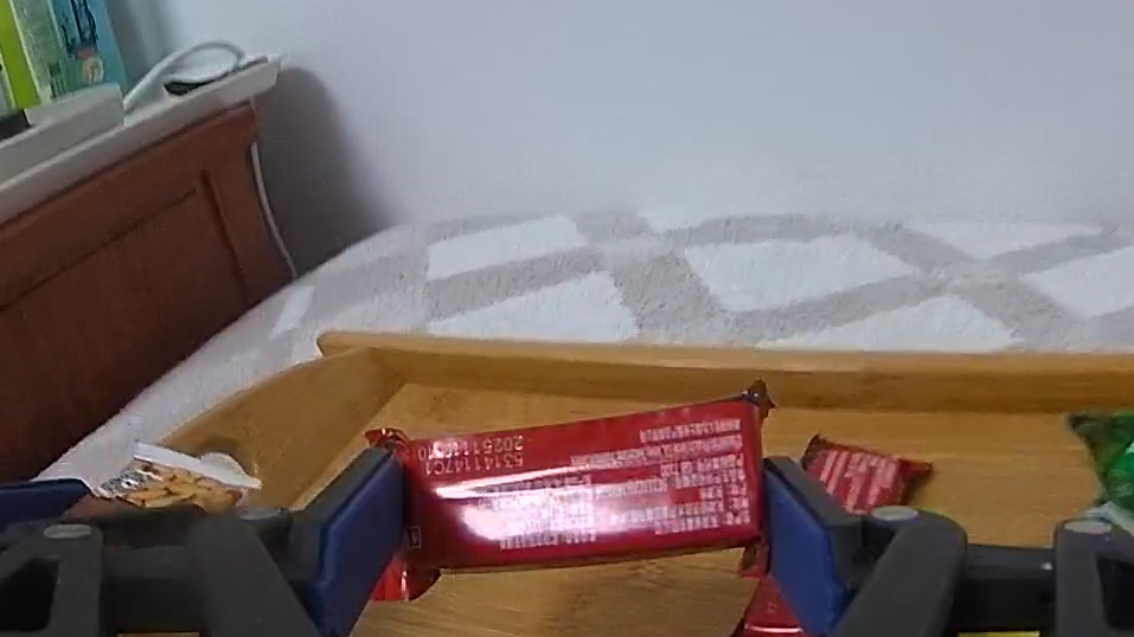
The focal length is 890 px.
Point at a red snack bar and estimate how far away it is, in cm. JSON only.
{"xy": [658, 482], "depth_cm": 13.5}
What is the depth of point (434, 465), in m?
0.141
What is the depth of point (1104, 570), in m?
0.078
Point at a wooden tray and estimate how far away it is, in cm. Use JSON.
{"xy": [987, 418], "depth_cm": 25.0}
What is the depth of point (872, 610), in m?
0.074
